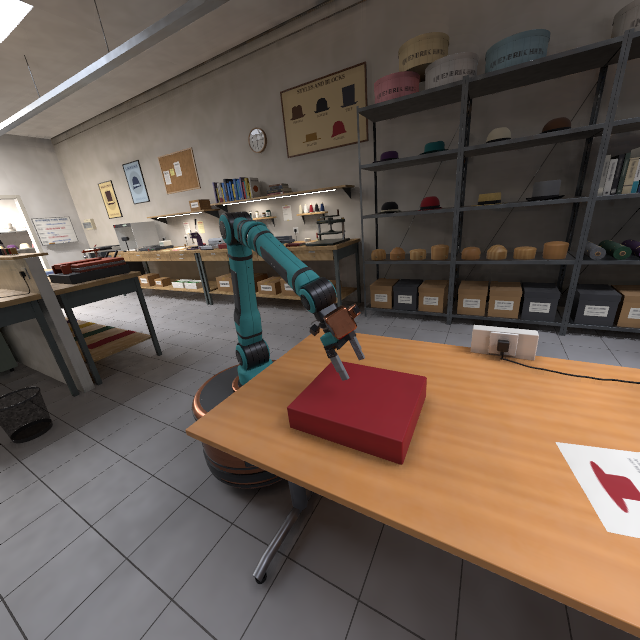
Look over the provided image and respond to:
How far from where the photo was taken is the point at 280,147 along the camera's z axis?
3.889m

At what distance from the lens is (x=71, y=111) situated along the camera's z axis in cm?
513.2

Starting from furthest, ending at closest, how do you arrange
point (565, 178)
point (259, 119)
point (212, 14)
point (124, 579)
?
1. point (259, 119)
2. point (212, 14)
3. point (565, 178)
4. point (124, 579)

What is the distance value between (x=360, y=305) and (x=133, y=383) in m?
2.731

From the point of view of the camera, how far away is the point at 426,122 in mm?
3010

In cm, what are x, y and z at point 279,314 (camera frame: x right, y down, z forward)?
(-55.1, -7.5, 392.9)

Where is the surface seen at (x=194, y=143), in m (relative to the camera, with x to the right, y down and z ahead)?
(-1.985, -2.791, 4.564)

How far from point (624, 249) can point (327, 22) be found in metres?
3.630

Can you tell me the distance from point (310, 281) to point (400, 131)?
10.442 feet

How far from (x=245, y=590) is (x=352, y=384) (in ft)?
2.933

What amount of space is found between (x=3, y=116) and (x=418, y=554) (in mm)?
8411

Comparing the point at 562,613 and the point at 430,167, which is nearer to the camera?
the point at 562,613

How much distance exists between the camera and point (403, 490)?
0.602 metres

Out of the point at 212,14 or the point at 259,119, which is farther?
the point at 259,119

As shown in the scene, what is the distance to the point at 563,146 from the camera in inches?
101.74

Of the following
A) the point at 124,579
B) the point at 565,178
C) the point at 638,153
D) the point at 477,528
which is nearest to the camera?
the point at 477,528

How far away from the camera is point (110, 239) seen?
6.713 metres

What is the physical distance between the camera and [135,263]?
622.5cm

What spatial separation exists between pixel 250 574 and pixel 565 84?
401.5 centimetres

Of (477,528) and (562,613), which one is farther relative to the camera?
(562,613)

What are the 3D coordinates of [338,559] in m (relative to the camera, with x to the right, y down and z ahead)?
(0.071, 0.924, 1.114)

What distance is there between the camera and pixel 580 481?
23.00 inches

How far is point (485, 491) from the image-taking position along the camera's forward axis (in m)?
0.583
